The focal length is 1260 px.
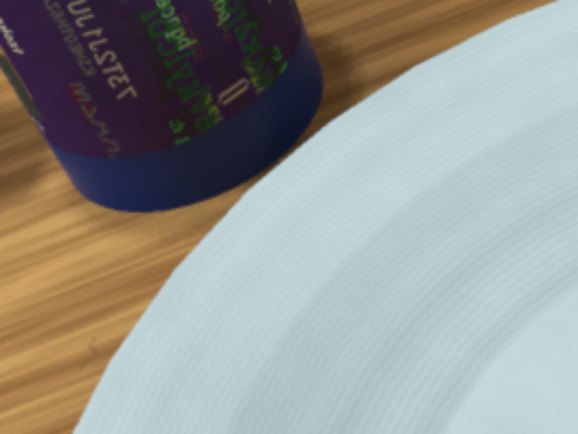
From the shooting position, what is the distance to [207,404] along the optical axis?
18.7 centimetres

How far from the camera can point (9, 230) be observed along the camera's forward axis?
262 mm

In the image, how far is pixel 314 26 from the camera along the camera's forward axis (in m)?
0.279

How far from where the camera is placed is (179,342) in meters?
0.192
